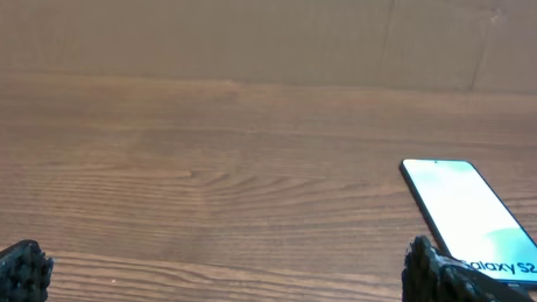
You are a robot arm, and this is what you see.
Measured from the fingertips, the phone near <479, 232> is 31.6cm away.
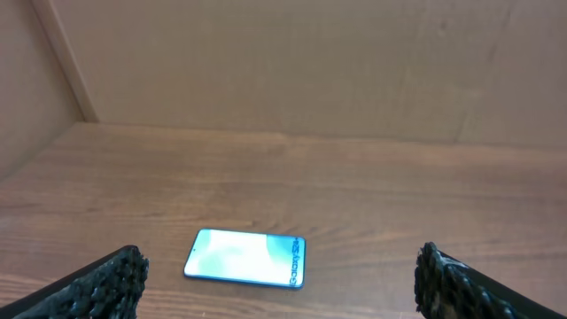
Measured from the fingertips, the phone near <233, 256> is 32.2cm away.
